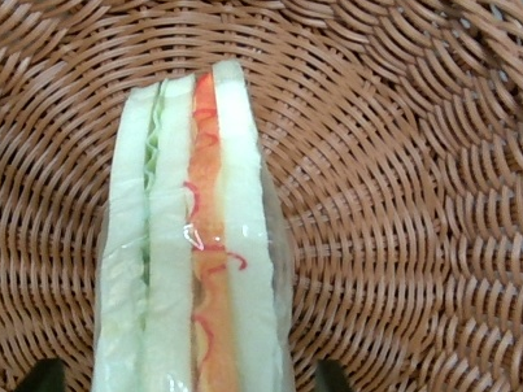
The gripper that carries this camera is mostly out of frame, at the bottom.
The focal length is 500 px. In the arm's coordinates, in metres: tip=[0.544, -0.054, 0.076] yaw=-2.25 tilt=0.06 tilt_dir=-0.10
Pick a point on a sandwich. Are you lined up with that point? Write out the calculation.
Sandwich: pixel (190, 297)
Going straight down, the gripper lands at: (193, 374)
Gap right in the picture ≈ 0.003 m
Gap up in the picture ≈ 0.033 m
Picture right, in the arm's axes = (cos(yaw), sin(yaw)) = (cos(-2.25), sin(-2.25)) = (-0.628, -0.778)
Picture up, in the arm's axes = (-sin(yaw), cos(yaw)) = (0.778, -0.628)
Move = gap right × picture right + gap up × picture up = 0.003 × (-0.628, -0.778) + 0.033 × (0.778, -0.628) = (0.024, -0.023) m
New position = tip + move = (0.544, -0.054) + (0.024, -0.023) = (0.568, -0.077) m
Length of the move = √(0.024² + (-0.023)²) = 0.033 m
Lined up (within 0.02 m)? 0.033 ≥ 0.02, so no
